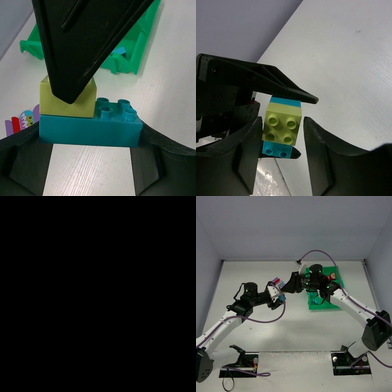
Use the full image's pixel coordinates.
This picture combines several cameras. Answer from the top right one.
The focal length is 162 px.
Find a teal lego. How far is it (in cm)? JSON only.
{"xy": [284, 102], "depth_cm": 16.2}
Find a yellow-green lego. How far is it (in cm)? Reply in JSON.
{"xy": [282, 124], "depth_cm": 14.4}
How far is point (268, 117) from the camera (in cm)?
14.4
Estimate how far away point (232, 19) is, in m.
0.580
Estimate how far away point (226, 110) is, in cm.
18.0
